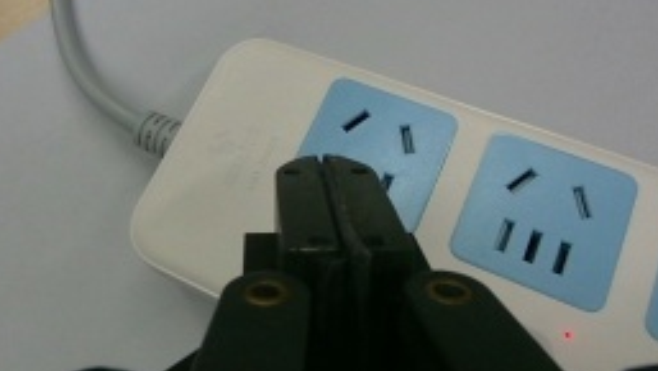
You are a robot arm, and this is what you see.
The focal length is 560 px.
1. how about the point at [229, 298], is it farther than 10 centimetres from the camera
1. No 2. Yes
1. No
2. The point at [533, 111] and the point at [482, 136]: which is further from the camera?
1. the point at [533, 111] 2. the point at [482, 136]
1. the point at [533, 111]
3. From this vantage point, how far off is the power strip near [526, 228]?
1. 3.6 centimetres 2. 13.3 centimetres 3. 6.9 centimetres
2. 13.3 centimetres
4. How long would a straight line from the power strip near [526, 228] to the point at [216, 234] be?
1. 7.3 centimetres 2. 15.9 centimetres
1. 7.3 centimetres
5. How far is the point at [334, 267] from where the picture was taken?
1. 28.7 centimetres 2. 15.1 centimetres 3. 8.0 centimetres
3. 8.0 centimetres
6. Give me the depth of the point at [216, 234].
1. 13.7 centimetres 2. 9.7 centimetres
1. 13.7 centimetres
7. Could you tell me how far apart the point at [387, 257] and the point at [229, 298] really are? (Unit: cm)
2.3 centimetres
